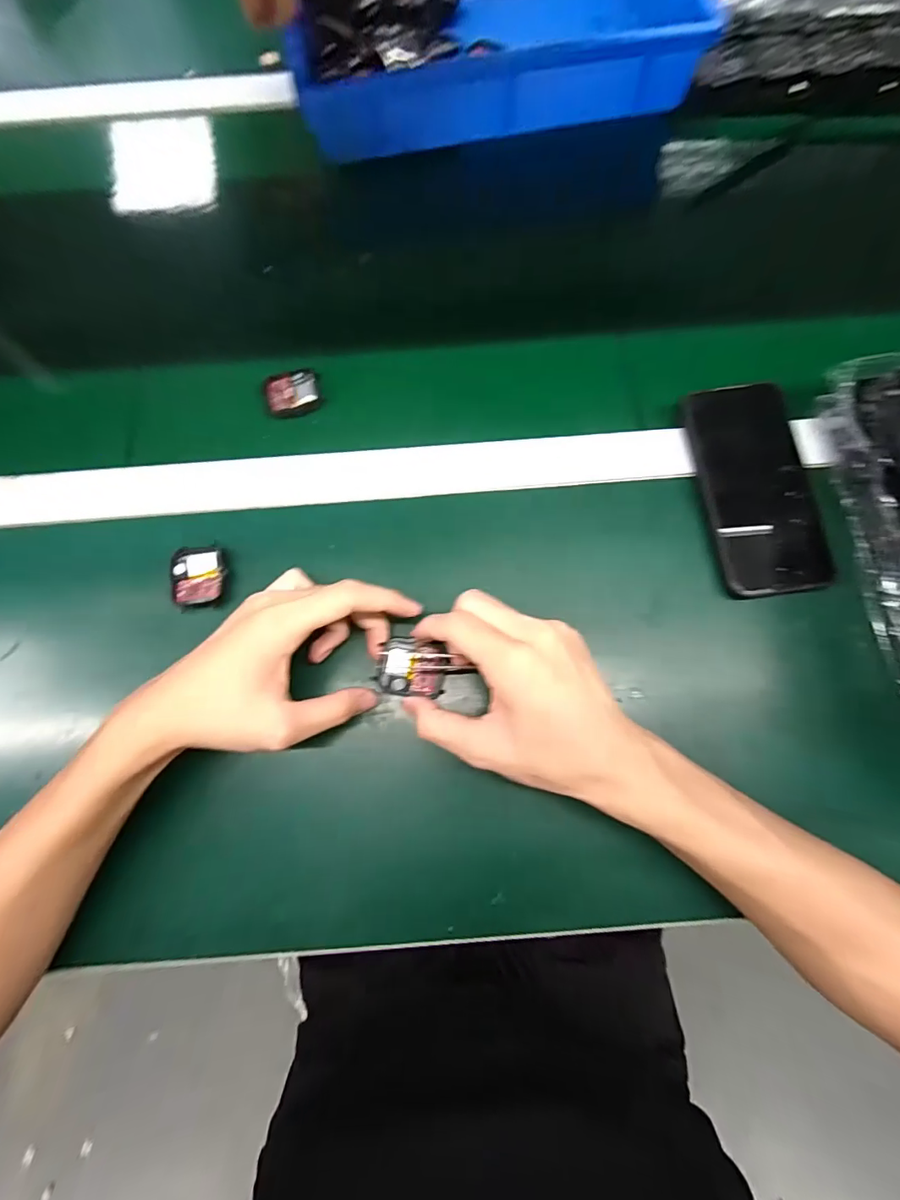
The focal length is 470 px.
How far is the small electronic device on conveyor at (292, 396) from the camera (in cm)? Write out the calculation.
Edges: (264, 400), (320, 388)
Real size ~ 4.7 cm
Size in pixels = sqrt((320 - 264)**2 + (400 - 388)**2) = 57 px
Depth = focal length * real size / size in pixels = 470 * 4.7 / 57 = 38.8 cm
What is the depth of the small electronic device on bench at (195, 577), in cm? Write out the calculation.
Edges: (199, 549), (199, 606)
Real size ~ 4.2 cm
Size in pixels = 606 - 549 = 57 px
Depth = focal length * real size / size in pixels = 470 * 4.2 / 57 = 34.6 cm
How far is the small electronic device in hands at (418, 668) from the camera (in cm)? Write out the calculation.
Edges: (376, 668), (450, 668)
Real size ~ 5.0 cm
Size in pixels = 450 - 376 = 74 px
Depth = focal length * real size / size in pixels = 470 * 5.0 / 74 = 31.8 cm
